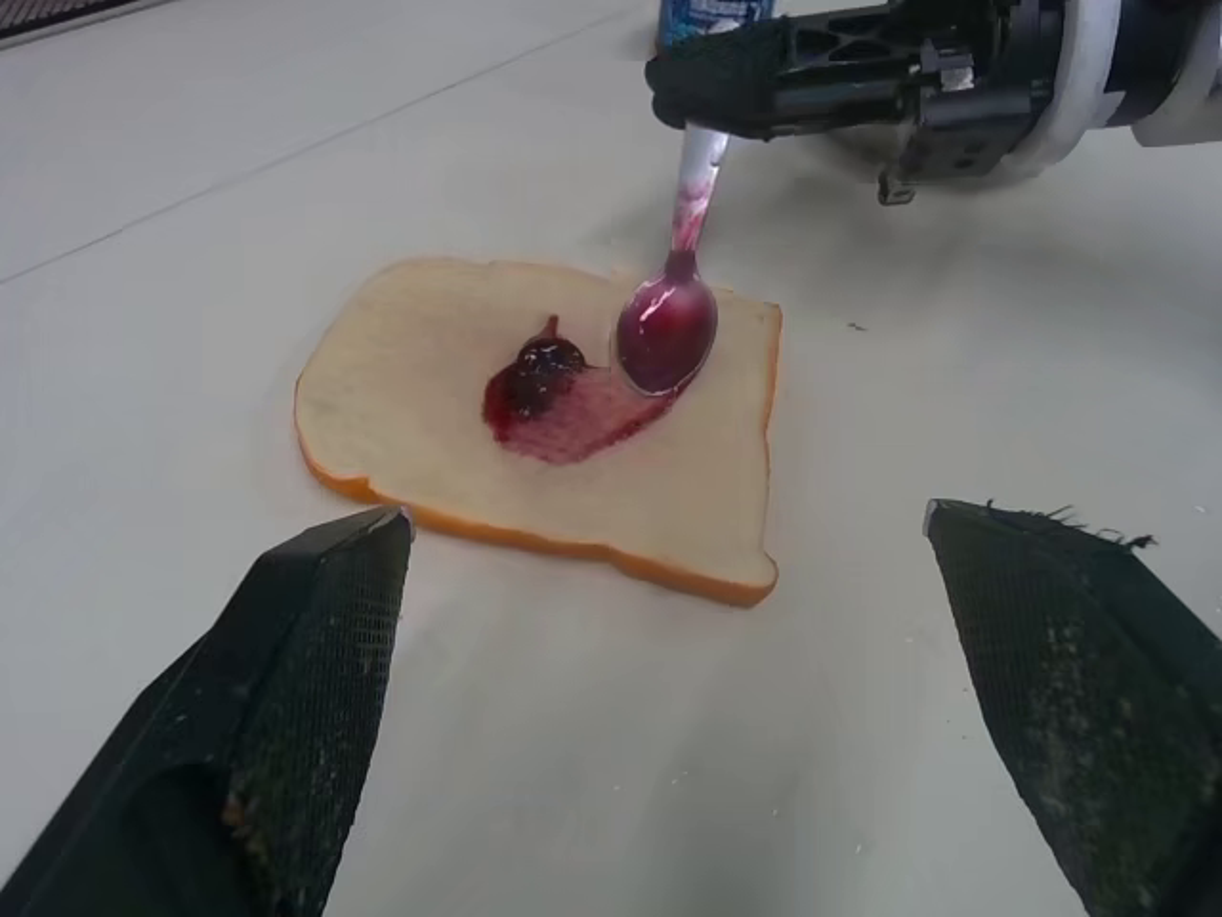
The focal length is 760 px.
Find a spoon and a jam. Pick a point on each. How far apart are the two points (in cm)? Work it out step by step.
Spoon: pixel (669, 319), depth ≈ 20.7 cm
Jam: pixel (558, 409), depth ≈ 21.6 cm
Difference across the image ≈ 3.9 cm
Depth difference = 21.6 - 20.7 = 0.9 cm
Total distance = √(difference across the image² + depth difference²) = √(3.9² + 0.9²) = 4.0 cm
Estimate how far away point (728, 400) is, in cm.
22.7
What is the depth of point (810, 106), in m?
0.199
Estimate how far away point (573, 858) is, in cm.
14.9
